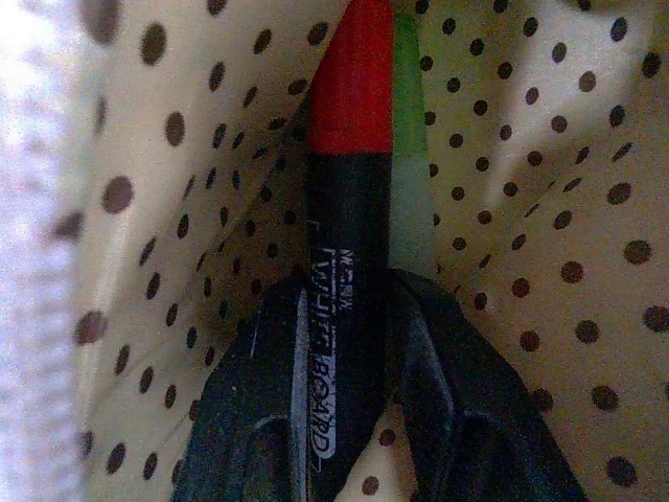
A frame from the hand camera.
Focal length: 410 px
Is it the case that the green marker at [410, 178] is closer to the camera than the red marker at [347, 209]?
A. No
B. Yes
A
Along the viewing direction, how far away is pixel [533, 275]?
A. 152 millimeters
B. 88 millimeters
B
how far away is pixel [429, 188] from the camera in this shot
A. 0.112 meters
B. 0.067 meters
A
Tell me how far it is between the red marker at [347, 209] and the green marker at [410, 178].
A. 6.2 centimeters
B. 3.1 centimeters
B
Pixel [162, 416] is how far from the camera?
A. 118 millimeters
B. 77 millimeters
B
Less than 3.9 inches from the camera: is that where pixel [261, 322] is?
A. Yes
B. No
A
